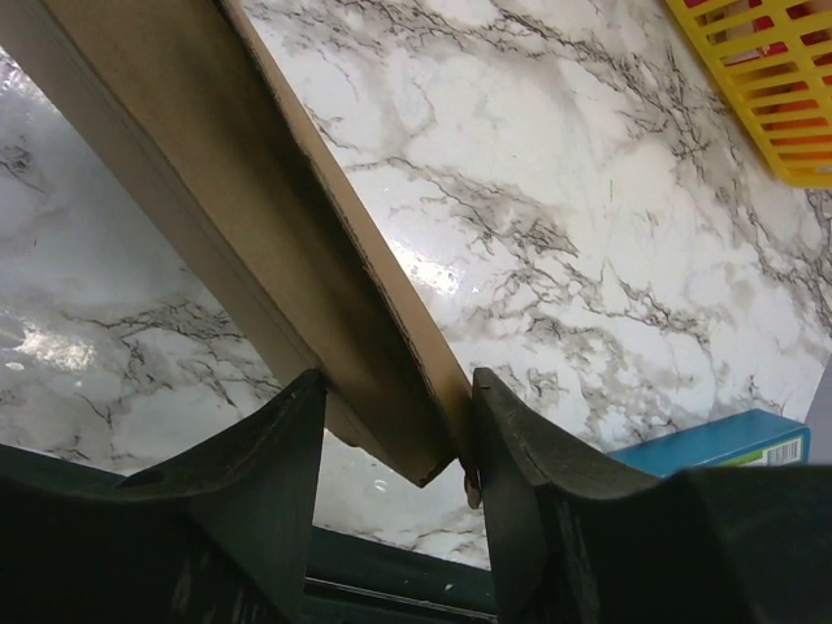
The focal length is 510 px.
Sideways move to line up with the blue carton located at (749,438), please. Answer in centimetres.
Right: 24.5cm
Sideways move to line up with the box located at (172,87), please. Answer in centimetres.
Left: 4.7cm
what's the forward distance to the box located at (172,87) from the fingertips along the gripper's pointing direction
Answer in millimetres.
27mm
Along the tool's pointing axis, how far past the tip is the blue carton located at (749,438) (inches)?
3.3in
